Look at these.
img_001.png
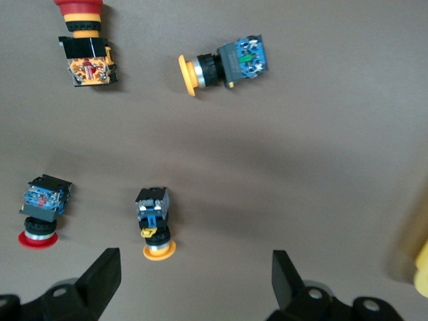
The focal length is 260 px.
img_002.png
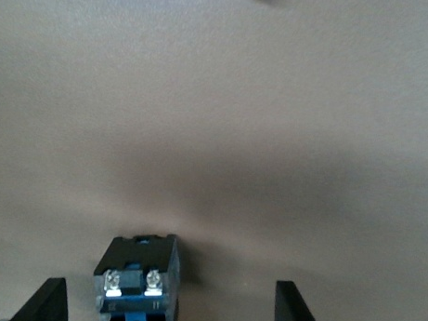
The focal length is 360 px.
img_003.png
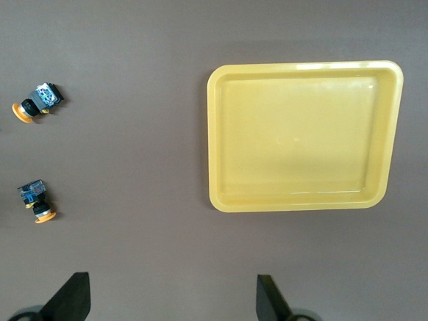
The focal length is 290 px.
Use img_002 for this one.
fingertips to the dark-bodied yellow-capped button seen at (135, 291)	3 centimeters
